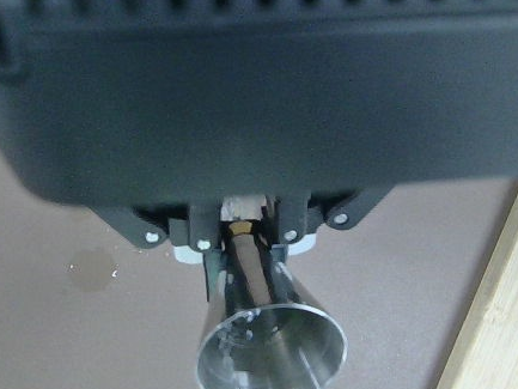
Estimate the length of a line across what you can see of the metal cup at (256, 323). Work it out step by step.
True size: about 4.7 cm
Edge pixels: (196, 373), (301, 287)
Apparent size = sqrt((301 - 196)^2 + (373 - 287)^2) = 136 px
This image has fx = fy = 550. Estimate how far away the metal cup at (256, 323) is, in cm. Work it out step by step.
Depth = focal length * true size / apparent size = 550 * 4.7 / 136 = 19.0 cm
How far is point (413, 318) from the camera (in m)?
0.404
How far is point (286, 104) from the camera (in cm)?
6.5
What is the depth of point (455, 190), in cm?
39.4
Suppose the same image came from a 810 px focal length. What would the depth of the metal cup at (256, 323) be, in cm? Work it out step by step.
Depth = focal length * true size / apparent size = 810 * 4.7 / 136 = 28.0 cm
